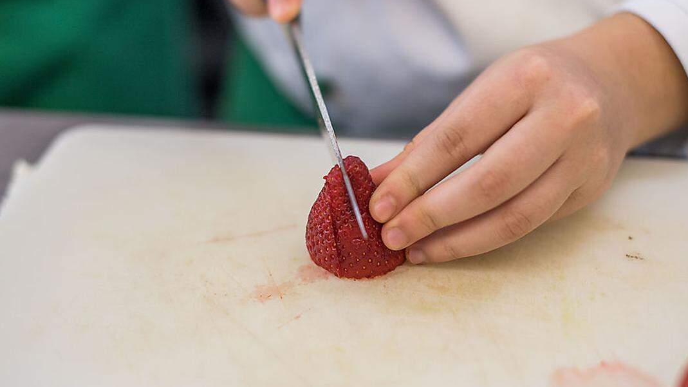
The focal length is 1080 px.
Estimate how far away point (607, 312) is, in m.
0.367
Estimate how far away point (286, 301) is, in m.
0.378
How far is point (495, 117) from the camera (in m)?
0.377
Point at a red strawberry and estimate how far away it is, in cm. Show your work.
Location: (344, 230)
Endpoints: (335, 167), (358, 278)
Apparent size = sqrt((358 - 335)**2 + (278 - 167)**2) = 113 px
Physical size ~ 4.0 cm
Distance from the camera = focal length * physical size / apparent size = 1080 * 4.0 / 113 = 38.2 cm
